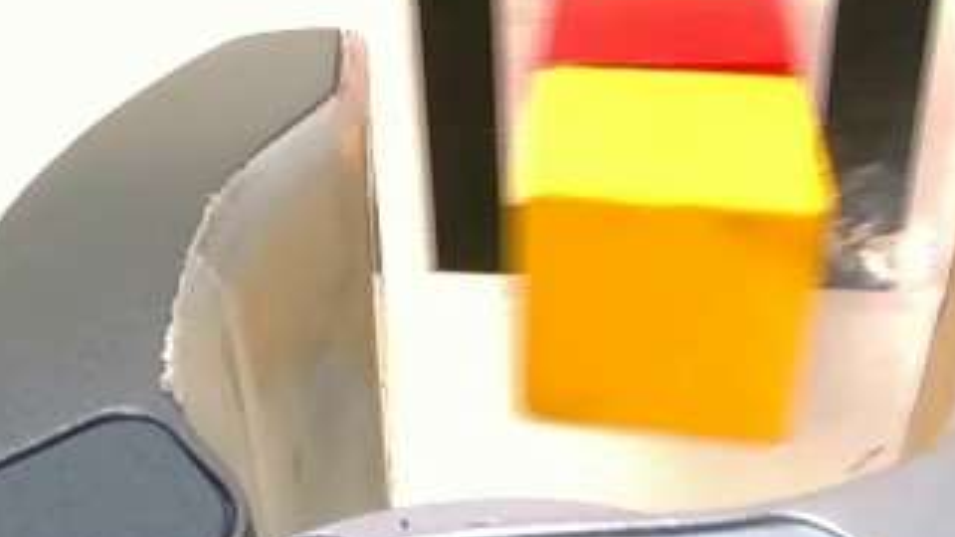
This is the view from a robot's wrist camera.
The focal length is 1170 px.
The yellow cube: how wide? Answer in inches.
That'd be about 1.6 inches.

